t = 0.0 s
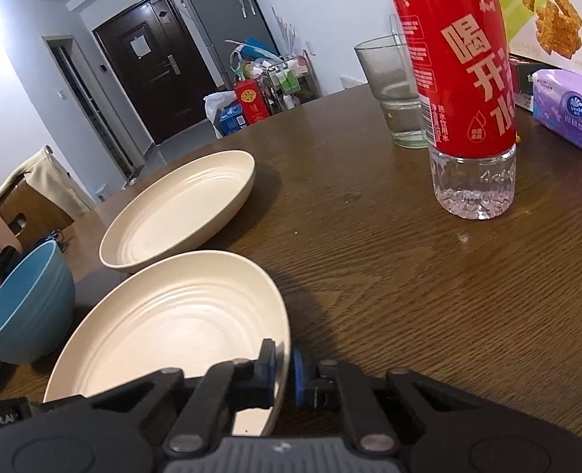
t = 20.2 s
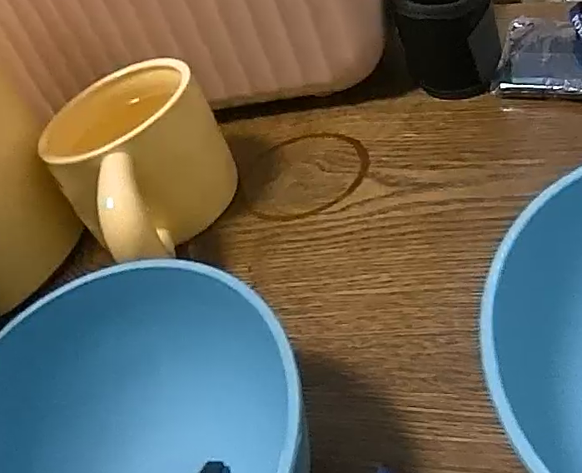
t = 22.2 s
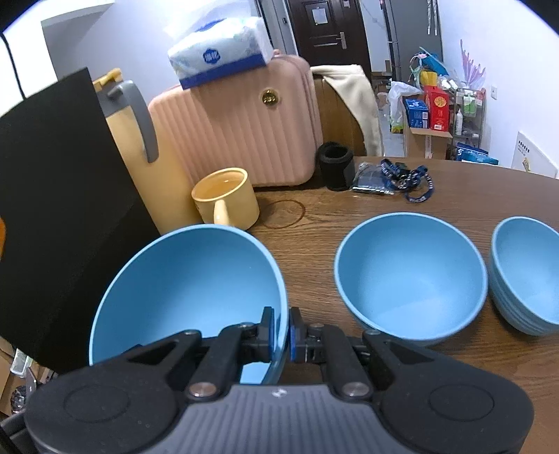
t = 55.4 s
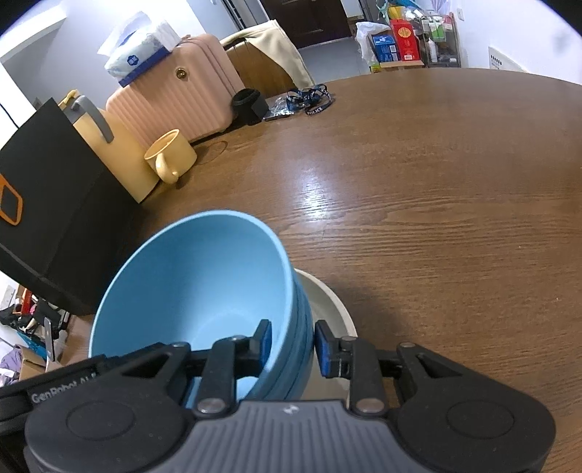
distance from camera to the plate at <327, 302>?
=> ~21.5 cm
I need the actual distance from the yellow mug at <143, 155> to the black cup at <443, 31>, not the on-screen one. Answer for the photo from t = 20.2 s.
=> ~18.2 cm
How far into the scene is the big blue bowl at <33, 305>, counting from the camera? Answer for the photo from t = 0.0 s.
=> ~21.5 cm
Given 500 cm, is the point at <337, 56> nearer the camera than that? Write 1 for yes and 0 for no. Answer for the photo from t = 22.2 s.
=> 1
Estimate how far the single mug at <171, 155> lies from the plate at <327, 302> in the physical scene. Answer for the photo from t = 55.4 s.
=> ~44.9 cm
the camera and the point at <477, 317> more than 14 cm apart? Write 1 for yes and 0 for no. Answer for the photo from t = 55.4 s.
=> 1
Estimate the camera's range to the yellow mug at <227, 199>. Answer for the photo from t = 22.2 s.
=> ~36.8 cm
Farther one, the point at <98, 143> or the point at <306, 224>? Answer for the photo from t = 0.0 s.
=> The point at <98, 143>
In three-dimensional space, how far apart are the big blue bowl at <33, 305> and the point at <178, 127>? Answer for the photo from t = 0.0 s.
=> ~484.6 cm
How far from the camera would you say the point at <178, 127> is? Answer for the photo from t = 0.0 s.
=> ~450.7 cm
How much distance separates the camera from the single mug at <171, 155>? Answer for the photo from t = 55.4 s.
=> ~47.4 cm
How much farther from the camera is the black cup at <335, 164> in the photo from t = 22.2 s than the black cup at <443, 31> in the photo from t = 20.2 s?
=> 6.6 cm
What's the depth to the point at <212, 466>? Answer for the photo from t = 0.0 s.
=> ~4.4 cm
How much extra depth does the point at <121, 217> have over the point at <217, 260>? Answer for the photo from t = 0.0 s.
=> ~16.7 cm
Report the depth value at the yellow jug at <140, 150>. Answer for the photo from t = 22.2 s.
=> ~30.1 cm
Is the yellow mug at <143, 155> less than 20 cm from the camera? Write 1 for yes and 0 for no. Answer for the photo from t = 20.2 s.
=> 0
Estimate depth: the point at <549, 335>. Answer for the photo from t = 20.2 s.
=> ~18.4 cm
